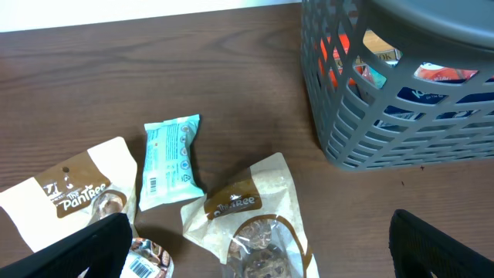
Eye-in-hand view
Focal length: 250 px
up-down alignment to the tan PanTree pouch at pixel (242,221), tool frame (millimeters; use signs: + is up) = -135
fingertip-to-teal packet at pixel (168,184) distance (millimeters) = 251
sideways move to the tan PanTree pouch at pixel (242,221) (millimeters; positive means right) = -6
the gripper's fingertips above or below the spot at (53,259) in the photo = above
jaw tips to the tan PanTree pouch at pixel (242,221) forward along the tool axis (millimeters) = 143
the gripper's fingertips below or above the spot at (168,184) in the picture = below
